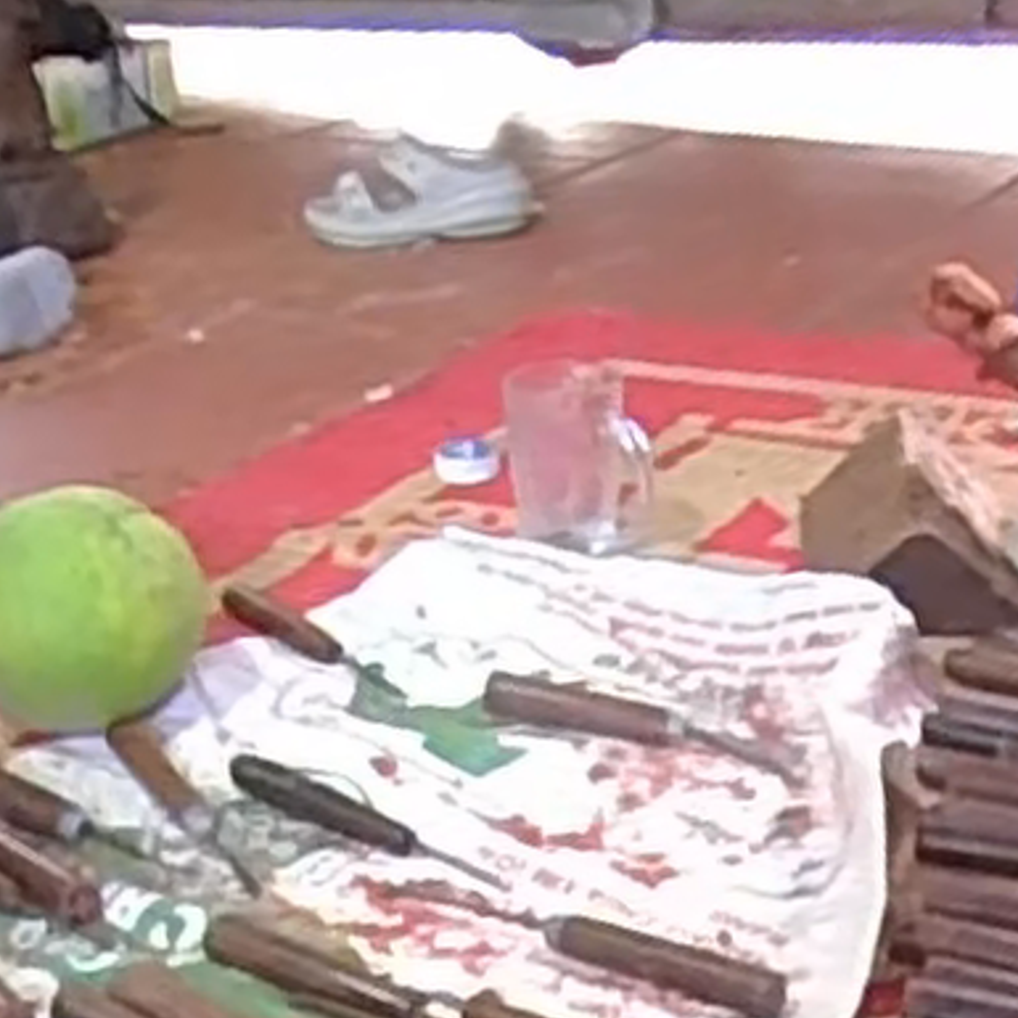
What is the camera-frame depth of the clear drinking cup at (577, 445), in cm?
129.5
